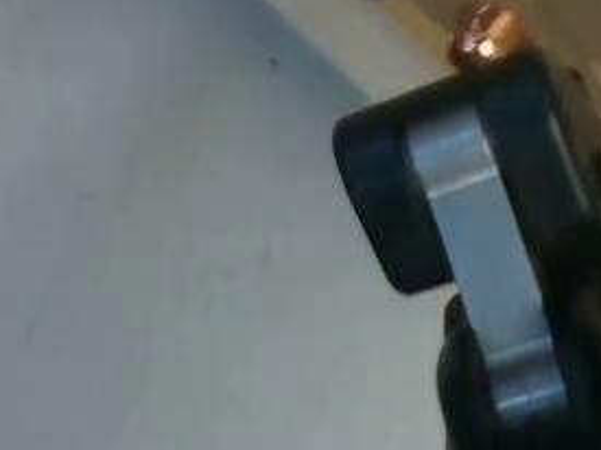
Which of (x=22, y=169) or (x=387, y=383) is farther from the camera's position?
(x=387, y=383)

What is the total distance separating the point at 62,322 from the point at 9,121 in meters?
0.093

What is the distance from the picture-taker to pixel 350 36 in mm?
356

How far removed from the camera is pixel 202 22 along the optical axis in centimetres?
49.4

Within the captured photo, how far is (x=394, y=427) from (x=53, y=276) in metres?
0.167

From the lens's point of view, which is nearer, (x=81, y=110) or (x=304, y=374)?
(x=81, y=110)

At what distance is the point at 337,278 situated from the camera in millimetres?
555

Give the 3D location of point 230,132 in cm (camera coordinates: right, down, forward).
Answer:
(-2.7, -3.6, 51.7)

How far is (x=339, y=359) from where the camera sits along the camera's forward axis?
576mm

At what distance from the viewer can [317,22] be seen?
35.3cm

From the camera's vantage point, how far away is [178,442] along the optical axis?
1.947 ft

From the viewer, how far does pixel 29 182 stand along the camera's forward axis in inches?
20.62

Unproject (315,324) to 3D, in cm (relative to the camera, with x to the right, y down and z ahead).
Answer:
(0.6, 4.2, 56.6)

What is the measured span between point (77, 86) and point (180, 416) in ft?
0.529

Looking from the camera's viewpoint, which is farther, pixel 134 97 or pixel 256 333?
pixel 256 333

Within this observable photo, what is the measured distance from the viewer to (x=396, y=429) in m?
0.598

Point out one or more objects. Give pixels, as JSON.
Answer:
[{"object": "small copper handle", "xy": [481, 36]}]

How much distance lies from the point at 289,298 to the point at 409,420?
0.088 metres
